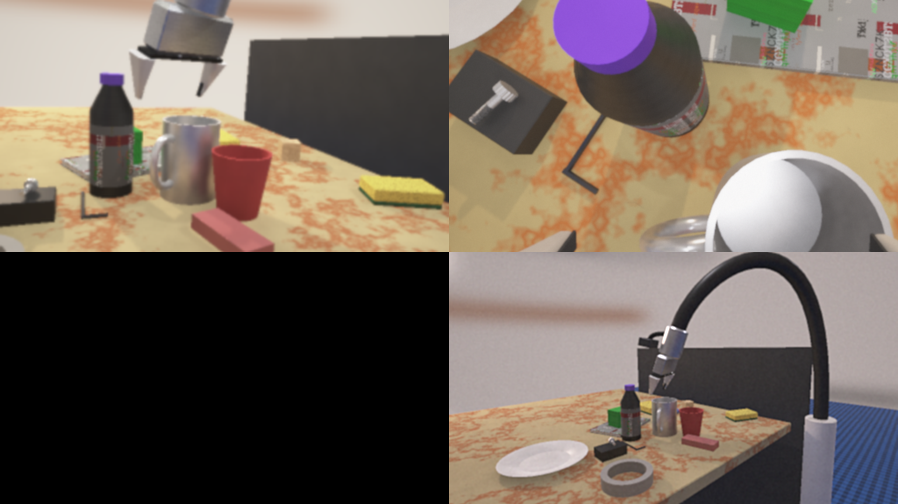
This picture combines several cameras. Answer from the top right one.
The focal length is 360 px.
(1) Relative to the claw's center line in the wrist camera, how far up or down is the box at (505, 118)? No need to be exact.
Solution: 1 centimeter up
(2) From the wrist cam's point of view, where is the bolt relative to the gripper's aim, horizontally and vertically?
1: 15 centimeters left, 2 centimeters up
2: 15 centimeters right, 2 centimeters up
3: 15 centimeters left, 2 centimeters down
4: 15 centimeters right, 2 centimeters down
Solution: 1: 15 centimeters left, 2 centimeters up
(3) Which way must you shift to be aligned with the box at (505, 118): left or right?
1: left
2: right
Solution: 1: left
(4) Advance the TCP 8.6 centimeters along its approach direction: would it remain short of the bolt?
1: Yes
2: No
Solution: 1: Yes
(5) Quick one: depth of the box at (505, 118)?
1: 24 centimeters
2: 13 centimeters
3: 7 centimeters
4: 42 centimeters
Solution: 1: 24 centimeters
